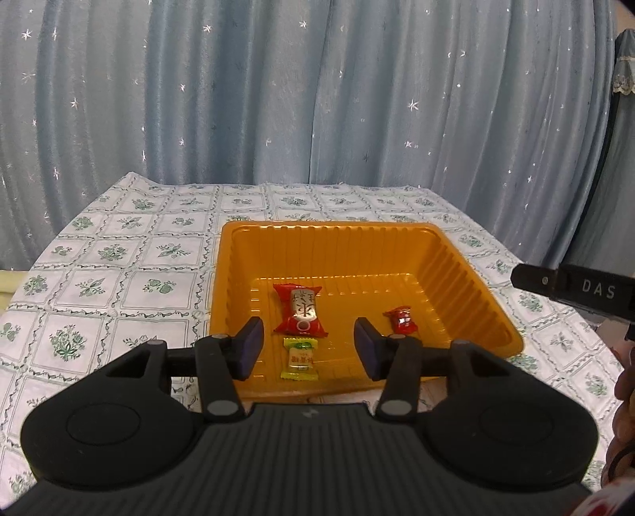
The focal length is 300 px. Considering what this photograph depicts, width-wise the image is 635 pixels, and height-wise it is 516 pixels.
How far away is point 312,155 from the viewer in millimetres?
670

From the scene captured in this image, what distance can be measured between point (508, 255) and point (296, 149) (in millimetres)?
499

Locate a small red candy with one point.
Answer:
(401, 318)

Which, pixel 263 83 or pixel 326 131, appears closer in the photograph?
pixel 263 83

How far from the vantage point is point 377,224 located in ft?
1.185

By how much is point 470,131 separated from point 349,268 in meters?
0.717

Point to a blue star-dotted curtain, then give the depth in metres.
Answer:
(317, 99), 0.602 metres

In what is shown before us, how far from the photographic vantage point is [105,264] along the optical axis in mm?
343

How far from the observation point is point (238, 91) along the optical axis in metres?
0.611

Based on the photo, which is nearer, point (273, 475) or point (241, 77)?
point (273, 475)

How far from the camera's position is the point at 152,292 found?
314 millimetres

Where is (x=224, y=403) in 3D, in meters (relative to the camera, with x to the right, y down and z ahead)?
(-0.020, 0.036, 0.062)

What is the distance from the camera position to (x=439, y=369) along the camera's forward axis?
0.087m

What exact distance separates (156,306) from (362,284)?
9.75 inches

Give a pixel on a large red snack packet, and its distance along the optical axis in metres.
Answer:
[301, 309], 0.281 metres

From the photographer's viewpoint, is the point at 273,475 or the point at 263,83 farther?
the point at 263,83

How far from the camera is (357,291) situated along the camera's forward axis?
1.167 ft

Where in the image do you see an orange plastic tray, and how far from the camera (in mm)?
(456, 273), 316 mm

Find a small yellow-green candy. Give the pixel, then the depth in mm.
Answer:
(301, 358), 255 mm

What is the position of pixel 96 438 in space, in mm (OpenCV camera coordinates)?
(-45, 39, 40)

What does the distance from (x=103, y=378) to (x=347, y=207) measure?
0.543 meters

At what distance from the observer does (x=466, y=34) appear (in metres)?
0.591
